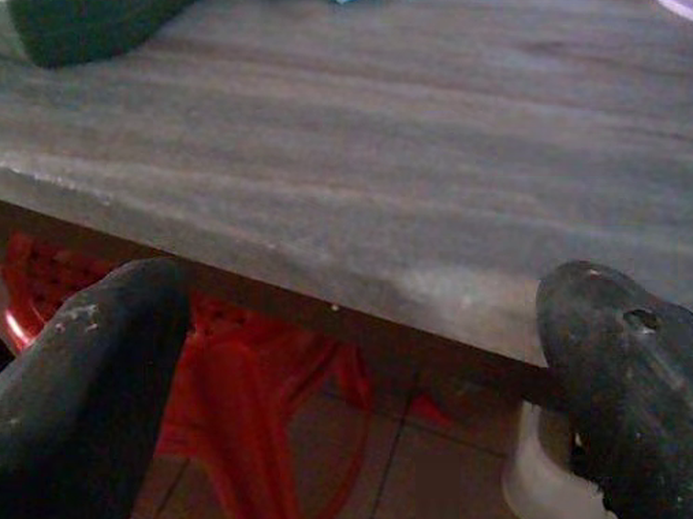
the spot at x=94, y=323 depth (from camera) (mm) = 71
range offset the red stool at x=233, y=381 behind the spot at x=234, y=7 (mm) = 198
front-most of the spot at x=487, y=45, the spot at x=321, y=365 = spot at x=487, y=45
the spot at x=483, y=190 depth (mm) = 141
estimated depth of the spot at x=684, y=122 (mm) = 162
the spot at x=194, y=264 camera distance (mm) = 146
